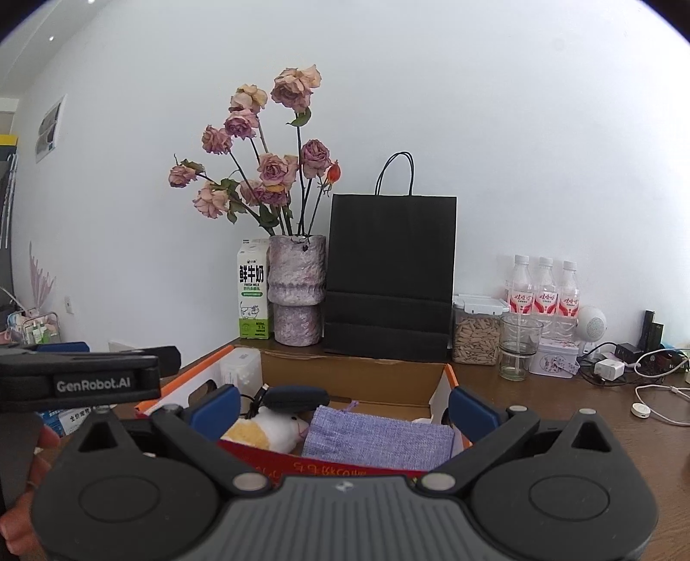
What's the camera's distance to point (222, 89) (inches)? ~28.8 inches
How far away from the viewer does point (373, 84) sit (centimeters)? ~63.7 centimeters
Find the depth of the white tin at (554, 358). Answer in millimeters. ~536 millimeters
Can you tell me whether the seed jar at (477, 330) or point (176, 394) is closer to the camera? Point (176, 394)
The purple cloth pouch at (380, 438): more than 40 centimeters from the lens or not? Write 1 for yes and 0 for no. 0
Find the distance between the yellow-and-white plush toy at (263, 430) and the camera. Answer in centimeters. ~30.1 centimeters
